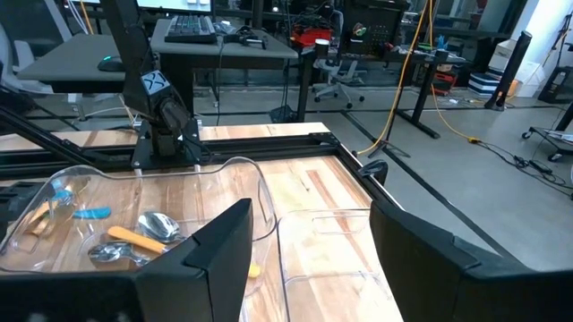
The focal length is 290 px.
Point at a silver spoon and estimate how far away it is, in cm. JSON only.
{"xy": [158, 226], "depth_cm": 41.4}
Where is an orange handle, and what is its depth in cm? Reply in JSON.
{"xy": [118, 232], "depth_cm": 40.0}
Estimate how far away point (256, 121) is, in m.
2.733
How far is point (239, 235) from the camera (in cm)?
7.9
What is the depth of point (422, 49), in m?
2.554
